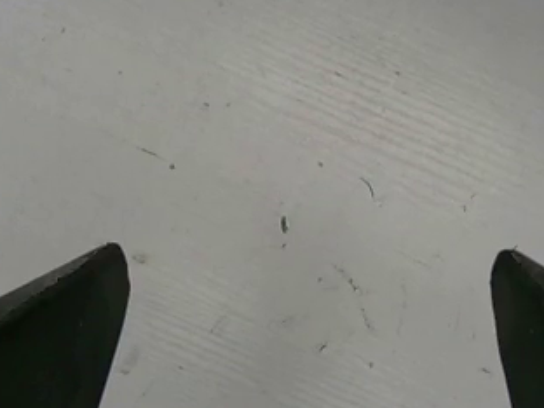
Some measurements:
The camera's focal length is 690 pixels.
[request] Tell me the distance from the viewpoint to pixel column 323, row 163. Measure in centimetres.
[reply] 33.6 cm.
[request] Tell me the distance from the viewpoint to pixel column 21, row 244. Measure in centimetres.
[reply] 35.0 cm.
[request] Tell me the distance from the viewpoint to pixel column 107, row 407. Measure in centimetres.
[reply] 35.2 cm.
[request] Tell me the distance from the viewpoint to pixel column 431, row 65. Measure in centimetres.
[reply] 32.9 cm.
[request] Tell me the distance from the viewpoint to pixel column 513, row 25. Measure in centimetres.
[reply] 32.5 cm.
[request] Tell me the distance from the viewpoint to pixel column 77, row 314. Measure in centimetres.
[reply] 12.6 cm.
